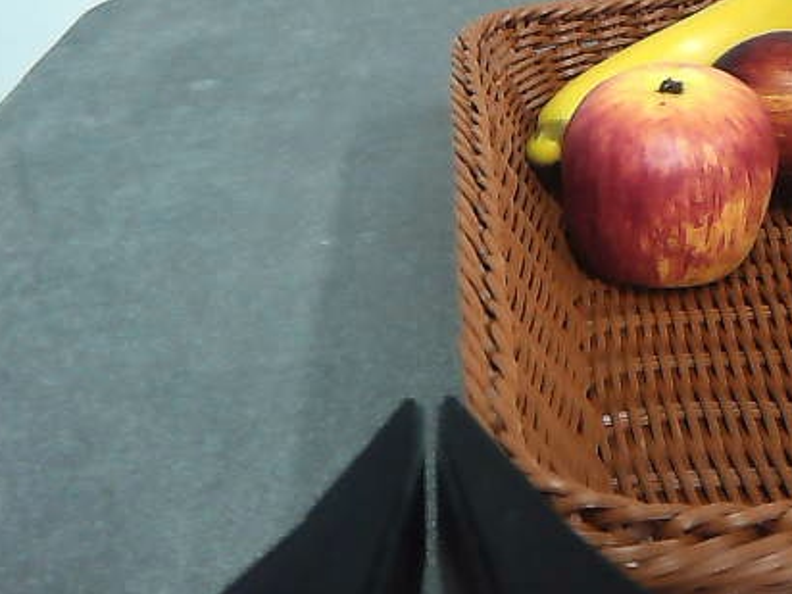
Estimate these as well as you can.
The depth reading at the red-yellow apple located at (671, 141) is 27 centimeters.
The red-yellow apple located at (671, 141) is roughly 7 centimeters across.
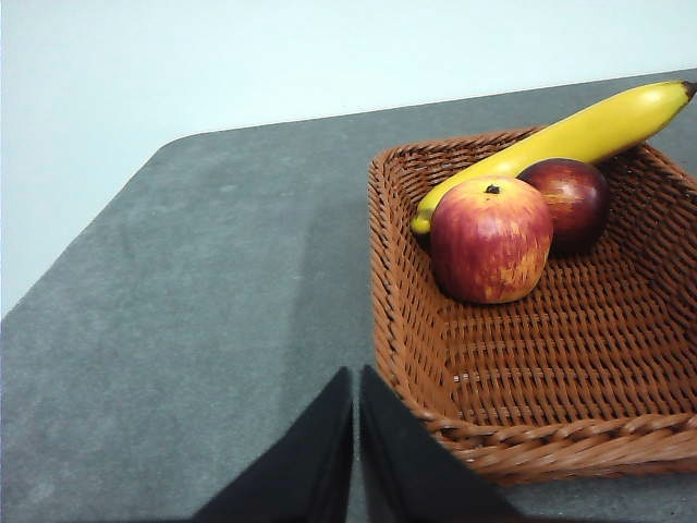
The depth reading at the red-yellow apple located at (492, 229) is 27 centimeters.
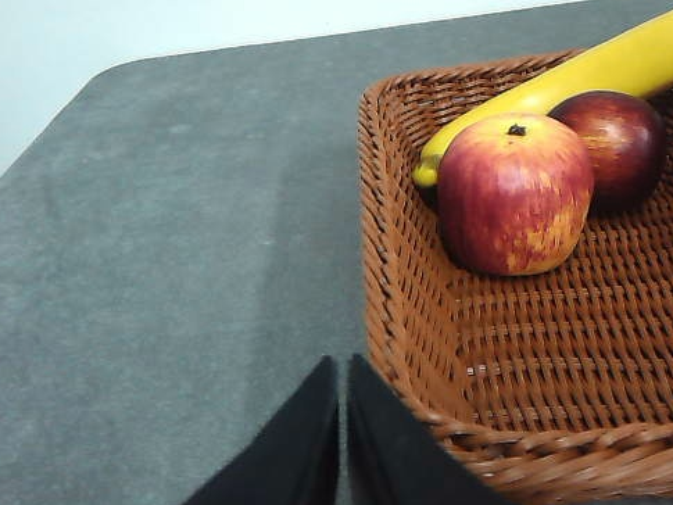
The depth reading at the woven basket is 25 centimeters.
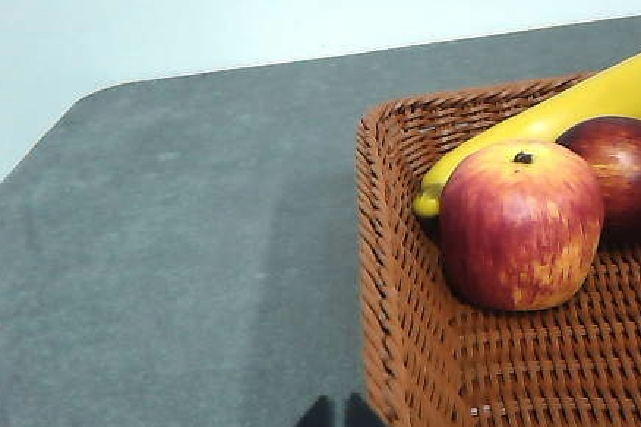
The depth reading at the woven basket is 25 centimeters.
